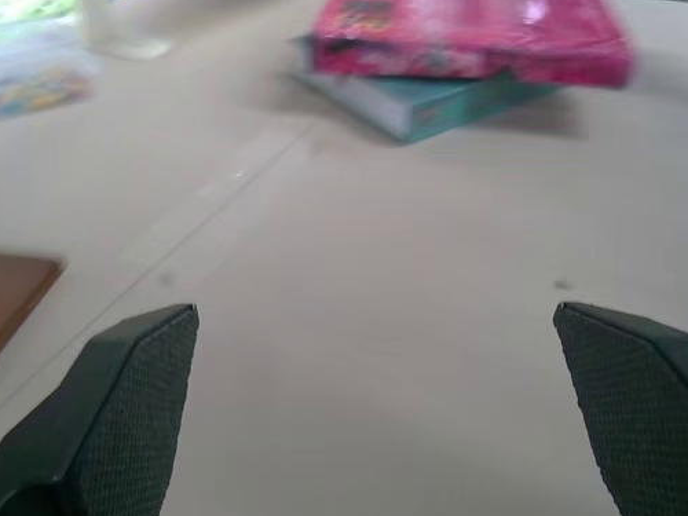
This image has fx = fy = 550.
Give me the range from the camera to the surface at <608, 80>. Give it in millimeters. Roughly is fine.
378 millimetres
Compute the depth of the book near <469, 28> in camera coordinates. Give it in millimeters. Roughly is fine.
415 millimetres
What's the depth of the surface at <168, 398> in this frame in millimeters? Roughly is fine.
82 millimetres
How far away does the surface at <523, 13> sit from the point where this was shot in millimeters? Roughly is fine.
444 millimetres
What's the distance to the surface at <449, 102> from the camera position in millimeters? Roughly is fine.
395 millimetres
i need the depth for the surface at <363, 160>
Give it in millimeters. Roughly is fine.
373 millimetres
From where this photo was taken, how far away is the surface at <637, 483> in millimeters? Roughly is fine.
76 millimetres
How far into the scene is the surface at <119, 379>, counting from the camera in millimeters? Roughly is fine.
66 millimetres
